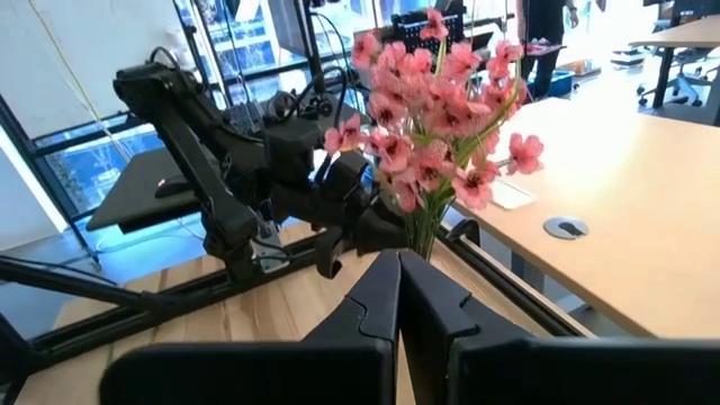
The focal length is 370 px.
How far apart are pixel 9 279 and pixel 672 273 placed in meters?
0.982

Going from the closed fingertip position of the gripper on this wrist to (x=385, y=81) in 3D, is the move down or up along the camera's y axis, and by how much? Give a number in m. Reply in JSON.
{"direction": "up", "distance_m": 0.113}

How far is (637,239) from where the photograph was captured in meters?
0.629

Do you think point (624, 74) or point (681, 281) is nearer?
point (681, 281)

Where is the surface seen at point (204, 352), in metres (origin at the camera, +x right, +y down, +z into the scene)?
(-0.016, 0.015, 0.035)

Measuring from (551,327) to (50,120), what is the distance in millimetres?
3119

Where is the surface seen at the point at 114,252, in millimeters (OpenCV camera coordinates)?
(-1744, 346, 2491)

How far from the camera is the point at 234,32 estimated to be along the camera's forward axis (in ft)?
9.697

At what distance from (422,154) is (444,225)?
466 mm

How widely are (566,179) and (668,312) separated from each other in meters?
0.411

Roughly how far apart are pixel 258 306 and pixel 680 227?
29.74 inches

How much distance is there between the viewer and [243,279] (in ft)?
2.216

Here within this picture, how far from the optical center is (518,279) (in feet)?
1.885

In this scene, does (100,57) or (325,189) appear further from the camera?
(100,57)

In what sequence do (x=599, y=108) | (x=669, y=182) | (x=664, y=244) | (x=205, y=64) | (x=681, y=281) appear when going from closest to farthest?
1. (x=681, y=281)
2. (x=664, y=244)
3. (x=669, y=182)
4. (x=599, y=108)
5. (x=205, y=64)

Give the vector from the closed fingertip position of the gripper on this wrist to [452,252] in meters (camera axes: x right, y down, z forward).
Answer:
(0.148, 0.075, 0.569)

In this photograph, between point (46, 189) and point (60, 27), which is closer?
point (60, 27)

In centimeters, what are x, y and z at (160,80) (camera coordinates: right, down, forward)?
(-28.6, -16.9, 50.1)

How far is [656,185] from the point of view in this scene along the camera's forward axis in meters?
0.765

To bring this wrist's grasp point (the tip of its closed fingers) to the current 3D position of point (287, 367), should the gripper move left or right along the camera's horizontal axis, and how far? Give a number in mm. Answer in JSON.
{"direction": "left", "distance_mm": 18}

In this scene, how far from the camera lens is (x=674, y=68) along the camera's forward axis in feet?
10.219

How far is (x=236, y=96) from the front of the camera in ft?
10.365

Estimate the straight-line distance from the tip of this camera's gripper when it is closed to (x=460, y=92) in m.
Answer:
0.197

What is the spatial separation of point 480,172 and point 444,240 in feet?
1.461

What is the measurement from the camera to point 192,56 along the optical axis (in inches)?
107.65

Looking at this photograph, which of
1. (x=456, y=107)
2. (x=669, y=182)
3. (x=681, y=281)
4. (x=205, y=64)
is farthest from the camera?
(x=205, y=64)

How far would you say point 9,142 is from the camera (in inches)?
99.88
